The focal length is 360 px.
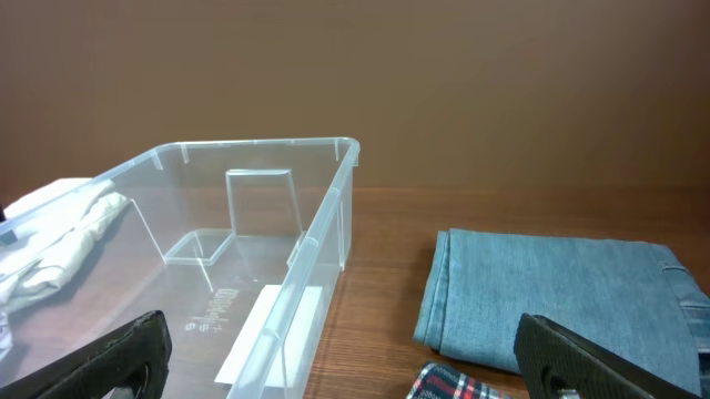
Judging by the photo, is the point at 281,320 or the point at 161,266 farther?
the point at 161,266

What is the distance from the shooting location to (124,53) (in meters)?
0.59

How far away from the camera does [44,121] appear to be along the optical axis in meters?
0.68

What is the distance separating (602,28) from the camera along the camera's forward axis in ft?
1.56

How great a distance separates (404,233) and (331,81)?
10.37 inches

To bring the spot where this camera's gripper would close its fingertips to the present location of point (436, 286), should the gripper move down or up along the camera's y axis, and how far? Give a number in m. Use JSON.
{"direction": "down", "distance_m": 0.044}

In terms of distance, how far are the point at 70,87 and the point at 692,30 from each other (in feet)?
3.16

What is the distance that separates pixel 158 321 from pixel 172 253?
17.00 inches

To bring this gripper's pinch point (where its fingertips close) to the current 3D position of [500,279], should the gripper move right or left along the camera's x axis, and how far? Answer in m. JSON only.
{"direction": "right", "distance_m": 0.136}

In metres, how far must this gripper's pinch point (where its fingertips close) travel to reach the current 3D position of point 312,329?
0.23

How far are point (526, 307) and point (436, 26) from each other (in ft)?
1.29

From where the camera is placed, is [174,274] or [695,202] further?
[695,202]

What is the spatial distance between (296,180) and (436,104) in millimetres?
252

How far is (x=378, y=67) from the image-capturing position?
1.776ft

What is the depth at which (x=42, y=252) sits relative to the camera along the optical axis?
320 mm

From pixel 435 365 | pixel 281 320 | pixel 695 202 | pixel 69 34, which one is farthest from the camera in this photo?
pixel 69 34

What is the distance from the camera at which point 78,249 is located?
351 millimetres

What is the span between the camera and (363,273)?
1.377 feet

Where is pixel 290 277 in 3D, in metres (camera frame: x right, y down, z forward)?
(-0.038, 0.049, 0.221)

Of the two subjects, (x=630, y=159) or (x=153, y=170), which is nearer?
(x=153, y=170)

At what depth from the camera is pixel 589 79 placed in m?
0.51

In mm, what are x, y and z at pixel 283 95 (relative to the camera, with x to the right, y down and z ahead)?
(-111, -167, 587)

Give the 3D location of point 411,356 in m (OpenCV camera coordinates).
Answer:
(0.051, 0.137, 0.310)

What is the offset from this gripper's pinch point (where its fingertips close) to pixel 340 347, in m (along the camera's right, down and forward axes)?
(-0.010, 0.100, 0.230)

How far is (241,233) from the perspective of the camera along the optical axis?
1.671 ft

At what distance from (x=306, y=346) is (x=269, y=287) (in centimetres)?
12.6

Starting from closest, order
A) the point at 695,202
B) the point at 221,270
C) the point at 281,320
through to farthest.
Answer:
the point at 281,320
the point at 221,270
the point at 695,202
